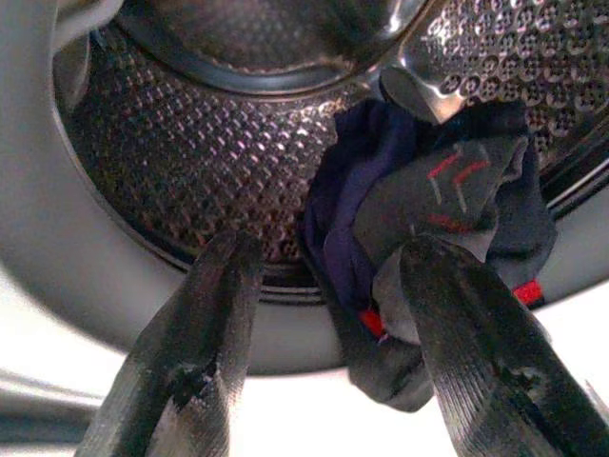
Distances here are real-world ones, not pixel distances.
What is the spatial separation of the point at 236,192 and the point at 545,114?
0.331 metres

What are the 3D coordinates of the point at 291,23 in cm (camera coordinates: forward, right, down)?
(53.1, -2.5, -27.7)

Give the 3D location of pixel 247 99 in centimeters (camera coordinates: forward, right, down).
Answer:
(54.9, -8.8, -17.7)

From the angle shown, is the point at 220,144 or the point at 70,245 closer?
the point at 70,245

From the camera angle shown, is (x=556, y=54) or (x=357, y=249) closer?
(x=357, y=249)

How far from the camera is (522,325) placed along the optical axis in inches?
2.51

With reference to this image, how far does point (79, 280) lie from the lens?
14.6 centimetres

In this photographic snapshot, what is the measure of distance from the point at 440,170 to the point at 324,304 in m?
0.123

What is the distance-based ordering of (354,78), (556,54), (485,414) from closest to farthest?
(485,414) → (556,54) → (354,78)

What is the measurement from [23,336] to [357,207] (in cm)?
20.7

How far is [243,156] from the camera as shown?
0.479 meters

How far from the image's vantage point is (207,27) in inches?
20.10

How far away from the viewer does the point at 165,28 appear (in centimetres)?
49.2

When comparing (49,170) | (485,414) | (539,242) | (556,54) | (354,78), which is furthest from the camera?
(354,78)

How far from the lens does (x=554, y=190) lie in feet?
0.980

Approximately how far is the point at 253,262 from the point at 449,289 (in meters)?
0.043

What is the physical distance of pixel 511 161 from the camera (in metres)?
0.254

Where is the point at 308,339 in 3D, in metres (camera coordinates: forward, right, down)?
(0.248, -0.001, 0.075)

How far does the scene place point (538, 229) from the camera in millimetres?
260

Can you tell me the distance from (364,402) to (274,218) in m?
0.230

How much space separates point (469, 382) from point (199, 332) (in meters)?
0.048

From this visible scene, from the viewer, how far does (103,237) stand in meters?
0.165

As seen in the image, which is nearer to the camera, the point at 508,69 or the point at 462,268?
the point at 462,268
